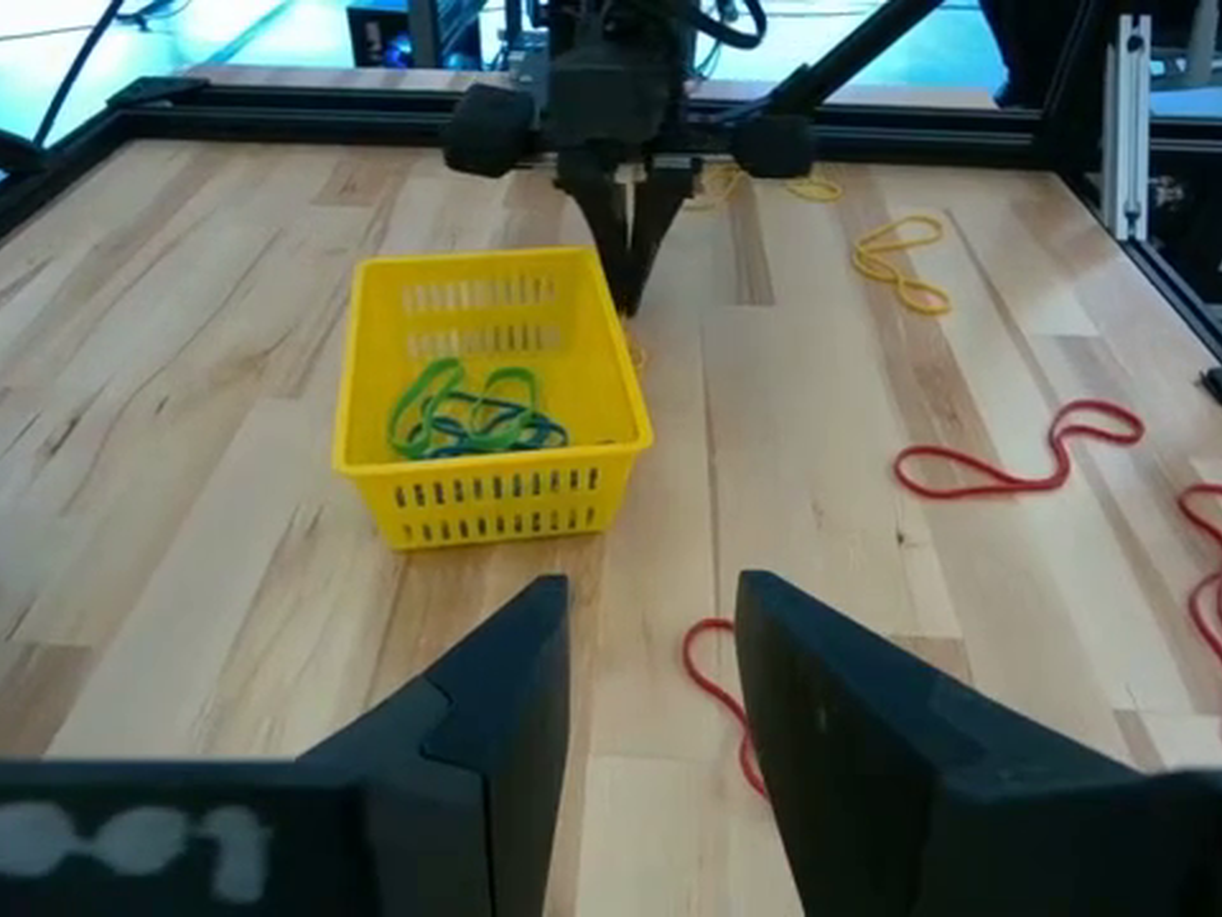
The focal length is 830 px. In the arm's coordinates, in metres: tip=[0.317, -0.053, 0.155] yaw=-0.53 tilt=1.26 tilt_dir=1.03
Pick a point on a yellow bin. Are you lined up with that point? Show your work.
Yellow bin: at (492, 306)
Going straight down, the gripper lands: below the picture
Offset right in the picture ≈ -0.054 m
Offset up in the picture ≈ 0.296 m
Picture right, in the arm's axes = (cos(yaw), sin(yaw)) = (cos(-0.53), sin(-0.53)) = (0.863, -0.506)
Picture up, in the arm's axes = (-sin(yaw), cos(yaw)) = (0.506, 0.863)
Move = offset right × picture right + offset up × picture up = -0.054 × (0.863, -0.506) + 0.296 × (0.506, 0.863) = (0.103, 0.283) m
Goal = tip + move = (0.317, -0.053) + (0.103, 0.283) = (0.420, 0.230) m
Distance to move = √(0.103² + 0.283²) = 0.301 m
Lined up (within 0.02 m)? 0.301 ≥ 0.02, so no
